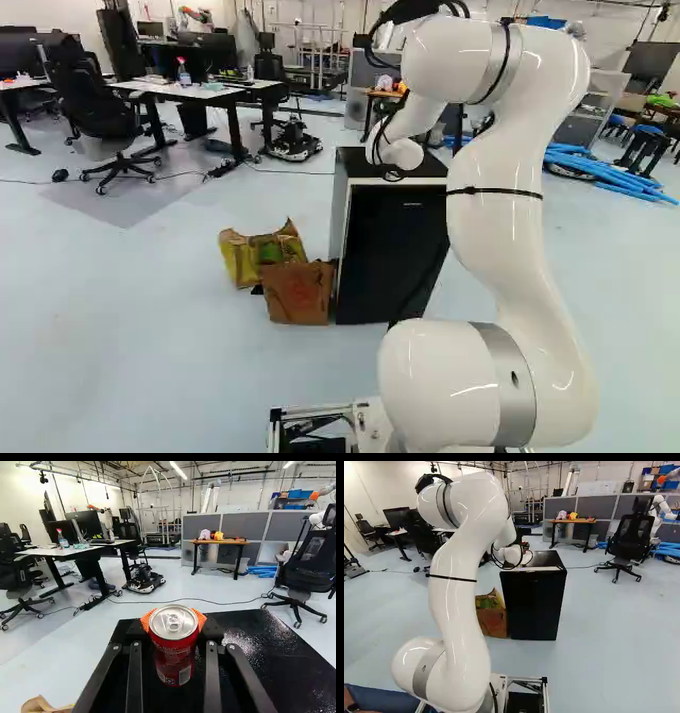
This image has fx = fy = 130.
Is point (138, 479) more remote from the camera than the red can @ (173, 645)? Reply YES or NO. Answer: YES
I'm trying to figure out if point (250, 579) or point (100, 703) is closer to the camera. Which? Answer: Point (100, 703)
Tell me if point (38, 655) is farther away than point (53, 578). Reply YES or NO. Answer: NO
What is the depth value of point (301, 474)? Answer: 4.94 m
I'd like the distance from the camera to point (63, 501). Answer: 5.06 m
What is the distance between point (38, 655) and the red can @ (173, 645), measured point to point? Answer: 1.72 m
